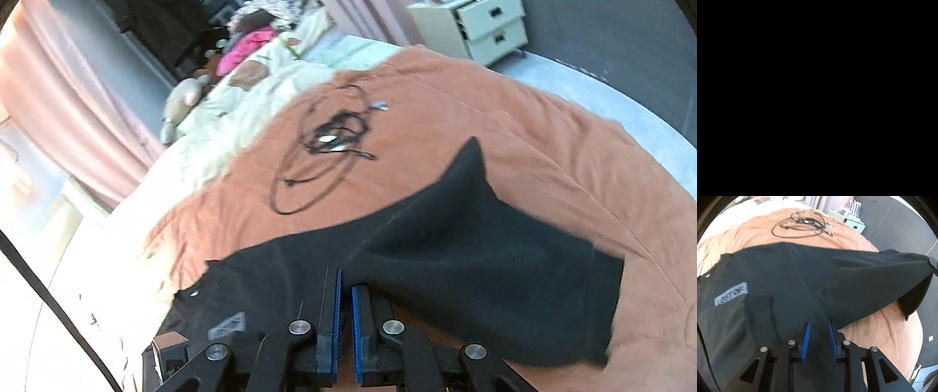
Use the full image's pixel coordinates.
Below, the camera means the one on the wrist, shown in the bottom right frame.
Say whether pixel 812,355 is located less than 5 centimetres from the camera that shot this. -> no
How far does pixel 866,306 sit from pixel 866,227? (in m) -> 1.348 metres
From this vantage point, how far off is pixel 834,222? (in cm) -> 38.4 centimetres
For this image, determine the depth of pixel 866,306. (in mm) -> 147 millimetres
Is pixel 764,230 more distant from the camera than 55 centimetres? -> no
